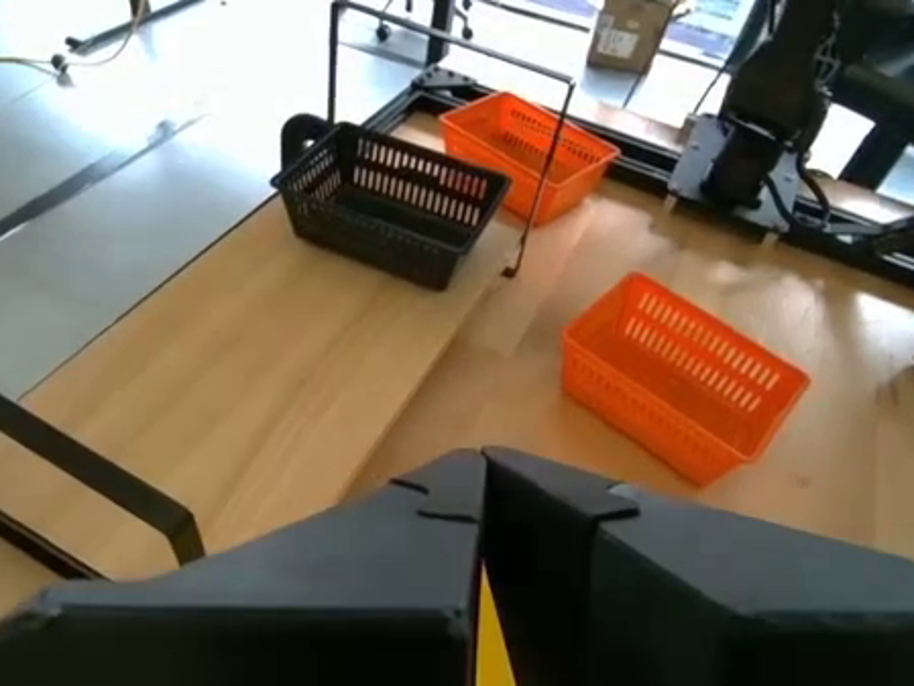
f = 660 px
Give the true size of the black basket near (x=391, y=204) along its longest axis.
around 16.5 cm

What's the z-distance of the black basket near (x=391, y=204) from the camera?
around 57.0 cm

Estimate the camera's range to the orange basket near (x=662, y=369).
around 54.0 cm

